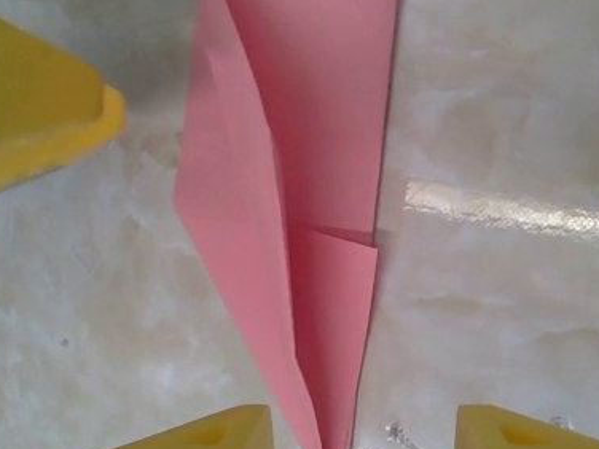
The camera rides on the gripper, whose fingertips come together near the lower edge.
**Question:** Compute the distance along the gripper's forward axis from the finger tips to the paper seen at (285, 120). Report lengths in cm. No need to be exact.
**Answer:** 15 cm

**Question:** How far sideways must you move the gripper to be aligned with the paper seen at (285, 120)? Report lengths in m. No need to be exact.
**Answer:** 0.03 m left

